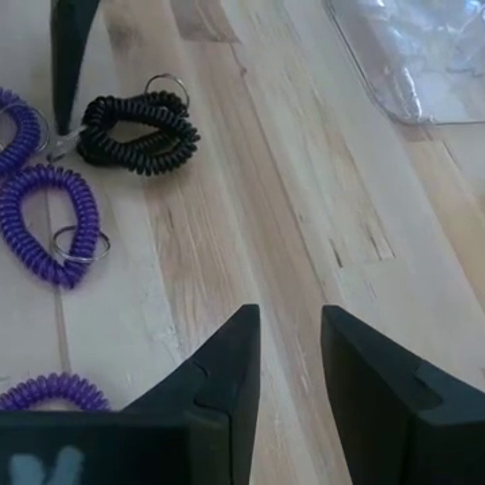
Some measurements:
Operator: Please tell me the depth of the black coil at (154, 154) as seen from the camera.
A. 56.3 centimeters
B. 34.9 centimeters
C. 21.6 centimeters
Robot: C
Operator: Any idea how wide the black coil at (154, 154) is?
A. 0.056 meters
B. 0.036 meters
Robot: A
